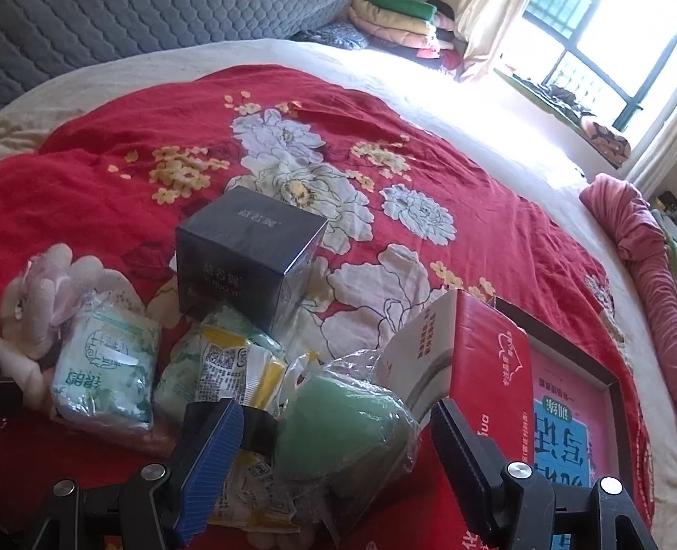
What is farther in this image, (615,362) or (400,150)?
(400,150)

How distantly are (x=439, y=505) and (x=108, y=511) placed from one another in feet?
0.353

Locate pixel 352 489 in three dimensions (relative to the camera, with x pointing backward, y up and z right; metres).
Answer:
(-0.116, -0.086, 0.006)

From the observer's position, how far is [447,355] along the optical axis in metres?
0.149

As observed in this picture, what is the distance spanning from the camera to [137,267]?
21.8 cm

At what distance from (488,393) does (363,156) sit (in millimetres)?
390

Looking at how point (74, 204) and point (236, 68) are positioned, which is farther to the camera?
point (236, 68)

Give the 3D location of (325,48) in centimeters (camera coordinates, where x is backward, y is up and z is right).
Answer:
(-100.3, 81.8, -4.7)

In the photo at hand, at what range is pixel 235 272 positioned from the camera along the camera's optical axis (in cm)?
18.4

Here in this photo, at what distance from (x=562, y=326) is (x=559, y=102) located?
301.2 cm

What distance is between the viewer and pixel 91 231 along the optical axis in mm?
217

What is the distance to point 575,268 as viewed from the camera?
49.6cm

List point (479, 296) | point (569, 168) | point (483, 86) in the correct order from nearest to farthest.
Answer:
point (479, 296)
point (569, 168)
point (483, 86)

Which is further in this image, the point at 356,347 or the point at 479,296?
the point at 479,296

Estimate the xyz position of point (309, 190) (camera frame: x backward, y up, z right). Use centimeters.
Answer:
(-35.3, 9.1, -3.1)

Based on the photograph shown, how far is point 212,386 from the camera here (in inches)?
5.71

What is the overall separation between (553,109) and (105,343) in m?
3.125

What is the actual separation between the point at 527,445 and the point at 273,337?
0.161 meters

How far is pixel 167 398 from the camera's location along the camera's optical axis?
0.148 m

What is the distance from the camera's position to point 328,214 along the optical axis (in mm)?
331

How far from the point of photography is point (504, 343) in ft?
0.547

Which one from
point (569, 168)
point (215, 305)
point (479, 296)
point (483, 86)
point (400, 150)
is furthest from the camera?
point (483, 86)

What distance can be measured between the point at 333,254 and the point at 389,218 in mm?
106
